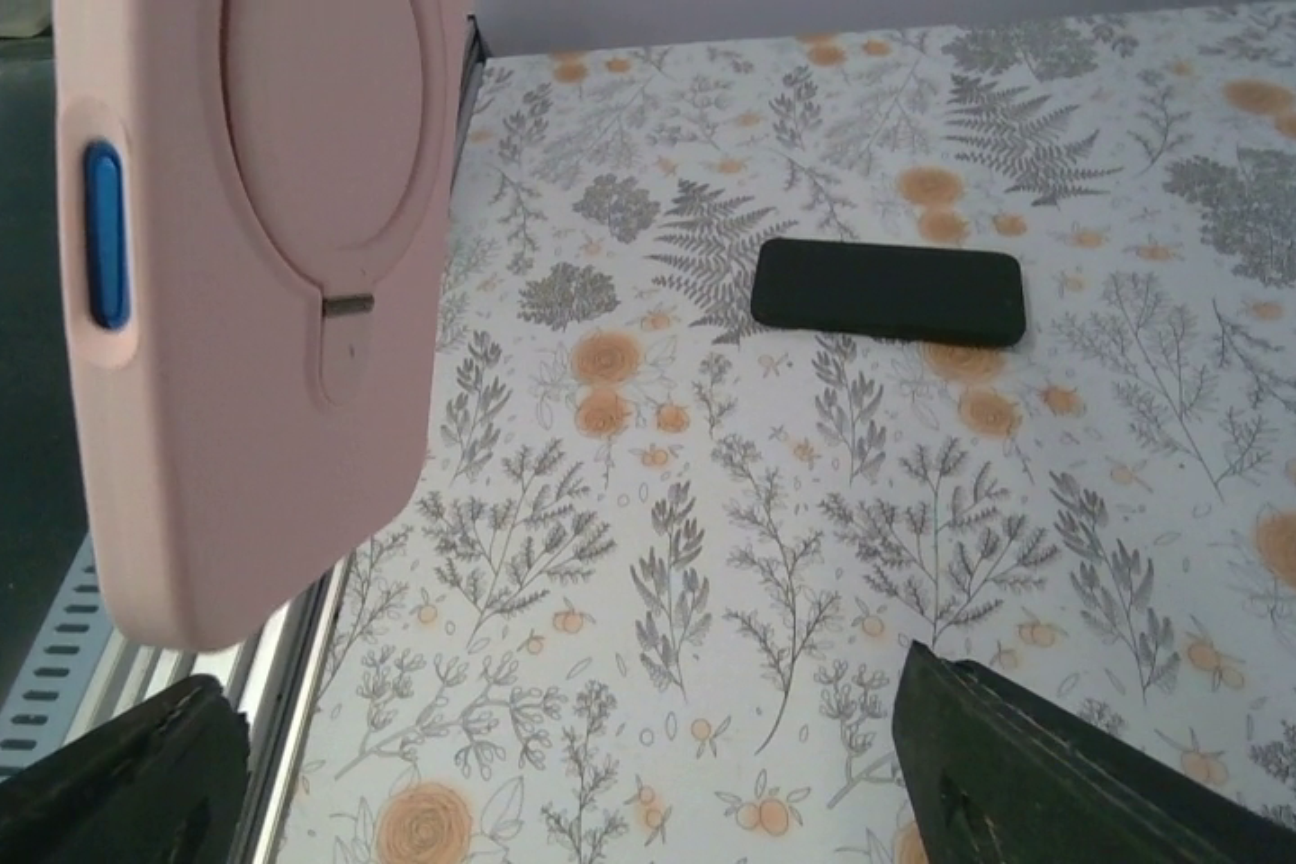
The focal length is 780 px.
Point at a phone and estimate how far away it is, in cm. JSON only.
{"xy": [891, 292], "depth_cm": 44.3}
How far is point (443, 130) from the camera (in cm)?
12.6
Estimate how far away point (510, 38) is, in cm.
70.8
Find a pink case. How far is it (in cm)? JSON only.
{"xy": [270, 107], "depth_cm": 8.8}
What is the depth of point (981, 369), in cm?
41.3
